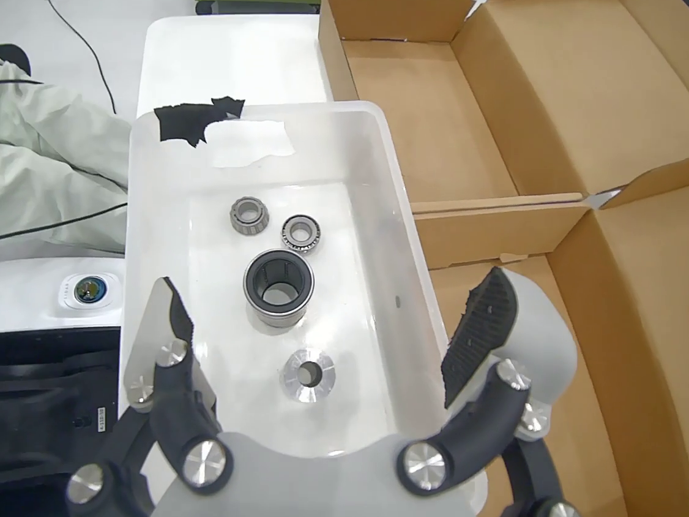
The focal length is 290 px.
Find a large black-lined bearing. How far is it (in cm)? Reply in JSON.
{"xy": [278, 279], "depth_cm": 24.0}
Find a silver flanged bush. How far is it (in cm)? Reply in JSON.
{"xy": [307, 374], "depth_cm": 21.5}
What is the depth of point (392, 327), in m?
0.249
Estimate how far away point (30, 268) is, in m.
0.472
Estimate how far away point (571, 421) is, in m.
0.260
